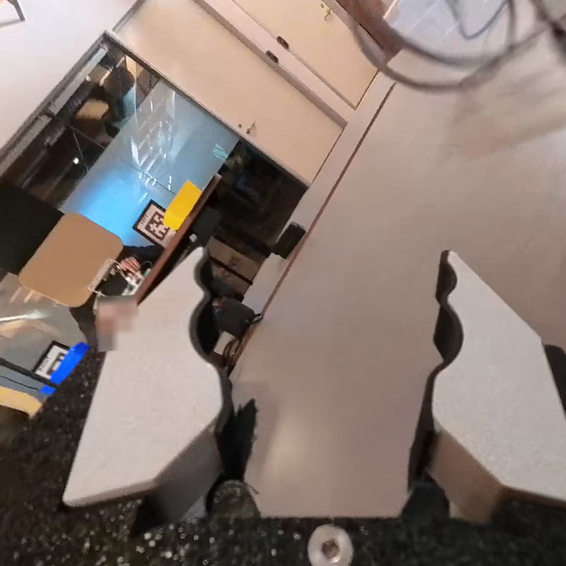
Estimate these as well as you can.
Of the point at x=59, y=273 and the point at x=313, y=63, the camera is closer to the point at x=59, y=273.
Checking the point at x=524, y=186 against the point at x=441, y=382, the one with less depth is the point at x=441, y=382.
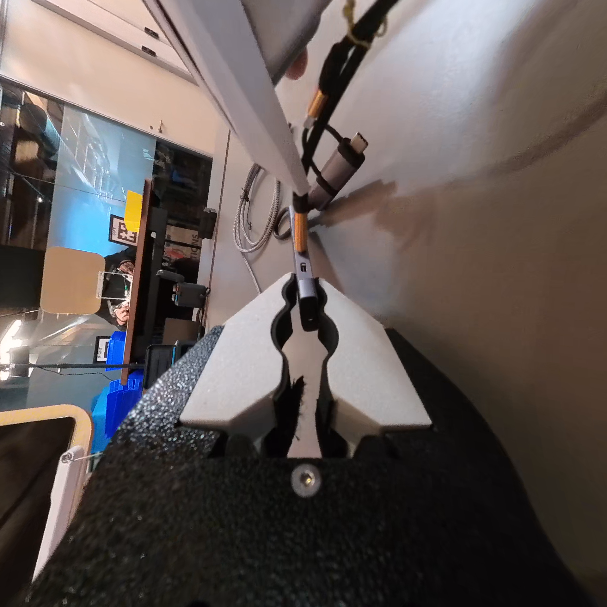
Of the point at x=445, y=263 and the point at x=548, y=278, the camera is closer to the point at x=548, y=278.
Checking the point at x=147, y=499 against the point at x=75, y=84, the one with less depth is the point at x=147, y=499.
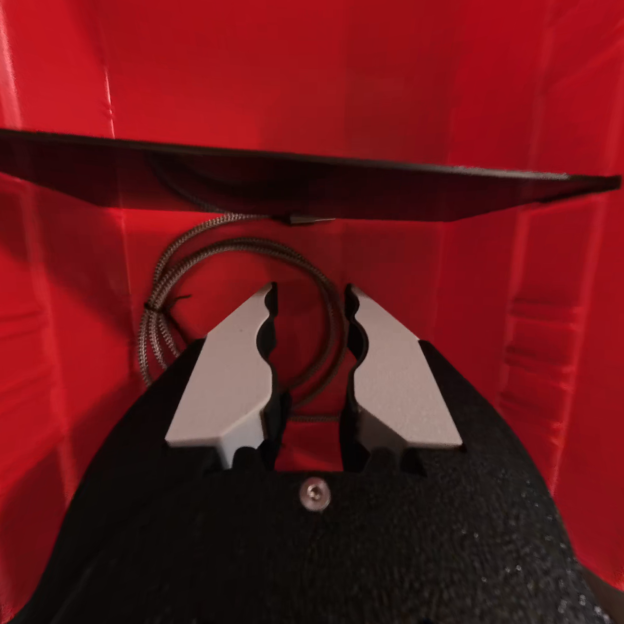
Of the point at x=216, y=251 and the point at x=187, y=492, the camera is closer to the point at x=187, y=492.
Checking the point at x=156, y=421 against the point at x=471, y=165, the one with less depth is the point at x=156, y=421.
